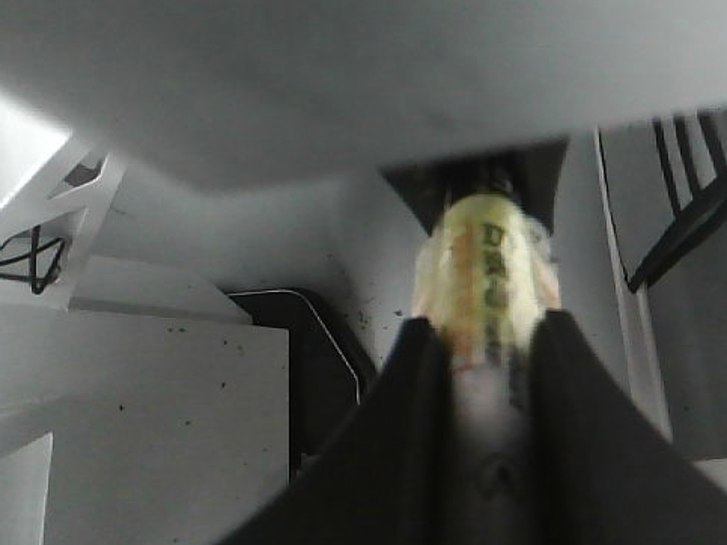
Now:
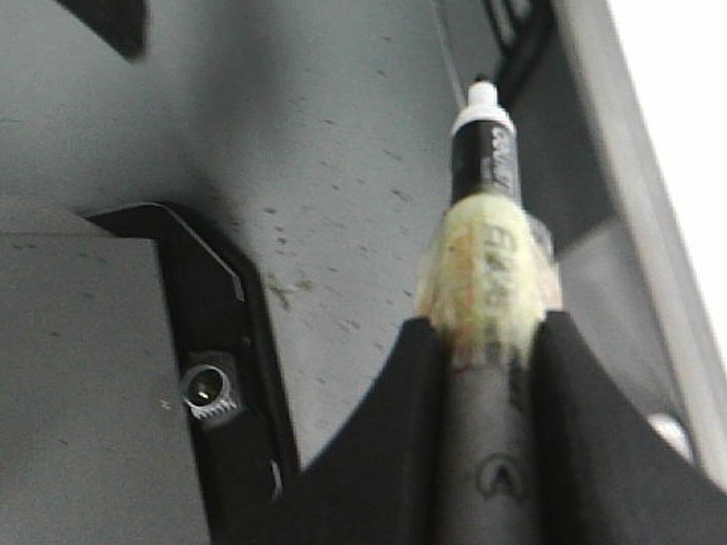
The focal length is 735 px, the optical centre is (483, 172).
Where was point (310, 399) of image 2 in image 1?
hidden
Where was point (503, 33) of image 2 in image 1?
[679, 192]
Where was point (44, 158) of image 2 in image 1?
[201, 229]
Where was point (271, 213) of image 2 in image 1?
[398, 313]
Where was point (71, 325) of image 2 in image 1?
[202, 415]
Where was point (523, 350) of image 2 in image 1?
moved
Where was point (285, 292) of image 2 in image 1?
hidden
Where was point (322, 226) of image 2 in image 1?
hidden
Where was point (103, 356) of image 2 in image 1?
[224, 449]
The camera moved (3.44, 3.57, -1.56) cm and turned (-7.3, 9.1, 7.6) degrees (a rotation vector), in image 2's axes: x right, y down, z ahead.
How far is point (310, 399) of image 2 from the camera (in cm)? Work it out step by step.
In image 1: hidden, so can't triangulate
Estimated depth ≈ 100.0 cm
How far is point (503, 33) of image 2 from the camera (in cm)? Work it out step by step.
In image 1: (679, 192)
Lens distortion: small
With the camera's turn undone = (679, 192) rotated by (7.3, -9.1, -7.6) degrees = (554, 81)
Disparity in x = 554 - 503 = 51 px
Pixels from centre = 554 - 483 = 71 px
Depth = (focal length · move right - pixels from centre · move ahead) / disparity = (735 · 3.44 - 71 · (-1.56)) / 51 = (2528.4 - (-110.76)) / 51 = 2639.16 / 51 = 51.7 cm
